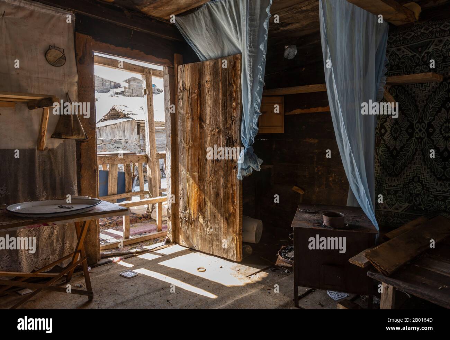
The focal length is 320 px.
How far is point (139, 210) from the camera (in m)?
6.363
